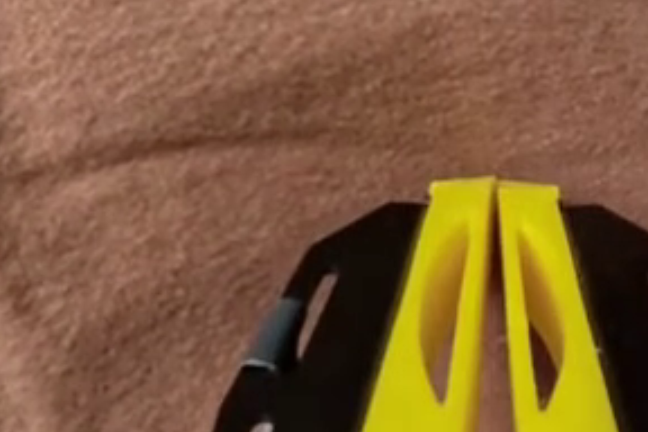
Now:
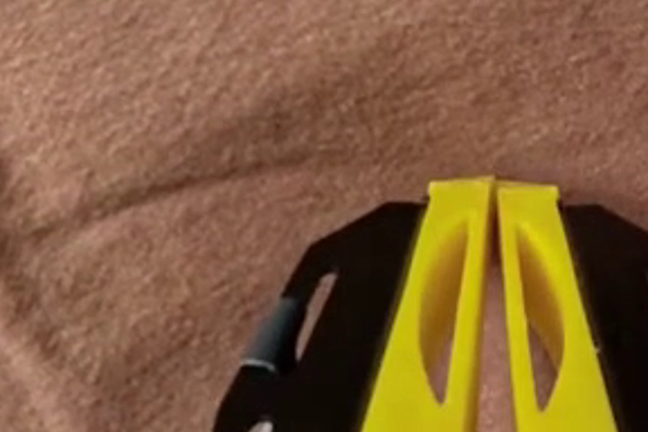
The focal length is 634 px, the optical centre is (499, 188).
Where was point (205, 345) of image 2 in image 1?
[194, 318]
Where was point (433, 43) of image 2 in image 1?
[461, 36]
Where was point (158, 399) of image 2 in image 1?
[135, 372]
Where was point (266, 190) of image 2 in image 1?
[278, 161]
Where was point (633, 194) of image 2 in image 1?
[628, 208]
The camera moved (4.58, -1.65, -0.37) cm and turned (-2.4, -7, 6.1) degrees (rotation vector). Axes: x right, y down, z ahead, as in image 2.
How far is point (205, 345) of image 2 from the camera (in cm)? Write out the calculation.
In image 1: (194, 318)
Lens distortion: too large to triangulate
Depth by eye ≈ 28.8 cm
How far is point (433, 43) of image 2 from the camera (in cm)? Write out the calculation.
In image 1: (461, 36)
Lens distortion: small
With the camera's turn undone = (461, 36) rotated by (2.4, 7, -6.1) degrees = (521, 9)
Shift in x = 521 − 433 = 88 px
Pixels from centre = 521 − 499 = 22 px
Depth = (focal length × move right − pixels from centre × move ahead) ÷ shift = (634 × 4.58 − 22 × (-0.37)) ÷ 88 = (2903.72 − (-8.14)) ÷ 88 = 2911.86 ÷ 88 = 33.1 cm
